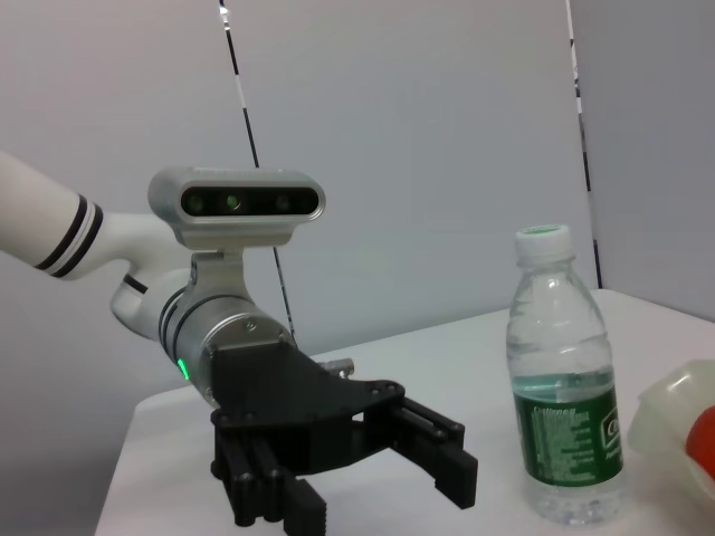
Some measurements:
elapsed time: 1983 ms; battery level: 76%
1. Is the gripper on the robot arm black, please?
Yes, the gripper is black.
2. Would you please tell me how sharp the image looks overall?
Fairly clear, slightly soft.
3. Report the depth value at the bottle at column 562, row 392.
386 mm.
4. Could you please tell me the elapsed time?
1983 ms
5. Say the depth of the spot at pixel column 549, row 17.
801 mm.
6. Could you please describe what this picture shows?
A white robot arm with a black gripper and a mounted camera reaches over a white table, near a clear plastic bottle with a green label and a pale container holding something red.
